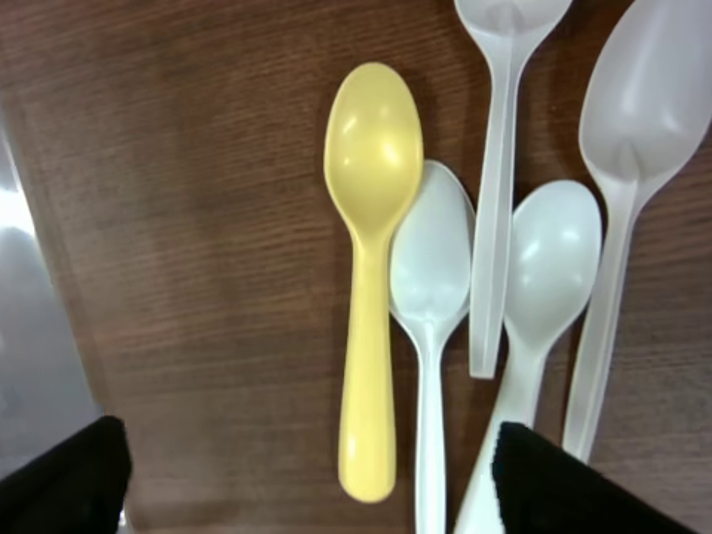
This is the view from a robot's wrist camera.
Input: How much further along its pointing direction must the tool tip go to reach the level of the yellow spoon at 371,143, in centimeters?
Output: 8.7 centimeters
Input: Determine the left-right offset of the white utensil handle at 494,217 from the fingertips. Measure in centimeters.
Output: right by 6.0 centimeters
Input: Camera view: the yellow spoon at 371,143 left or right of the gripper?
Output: right
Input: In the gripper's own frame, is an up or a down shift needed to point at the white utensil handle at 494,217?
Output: up
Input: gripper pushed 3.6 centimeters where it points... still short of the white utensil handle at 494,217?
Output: yes
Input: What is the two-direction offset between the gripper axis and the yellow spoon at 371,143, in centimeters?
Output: right by 1.9 centimeters; up by 4.2 centimeters
